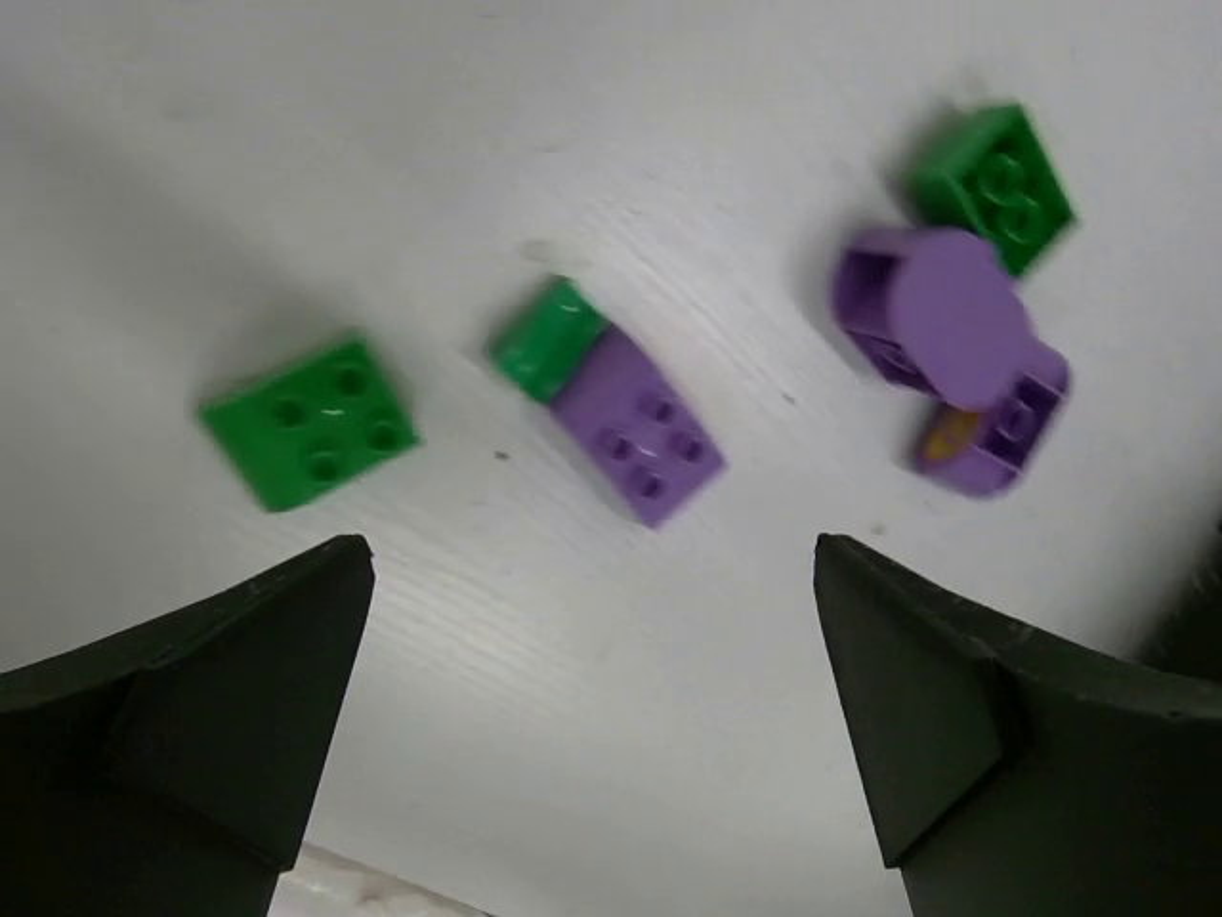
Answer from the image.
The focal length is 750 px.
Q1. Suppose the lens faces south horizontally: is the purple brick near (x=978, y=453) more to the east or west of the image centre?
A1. west

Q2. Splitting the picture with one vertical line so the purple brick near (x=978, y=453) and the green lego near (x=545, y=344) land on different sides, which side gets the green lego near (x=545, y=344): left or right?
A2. left

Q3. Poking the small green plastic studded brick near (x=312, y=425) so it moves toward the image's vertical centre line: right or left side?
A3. left

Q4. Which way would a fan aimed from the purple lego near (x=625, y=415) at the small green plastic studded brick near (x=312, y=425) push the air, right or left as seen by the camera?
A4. left

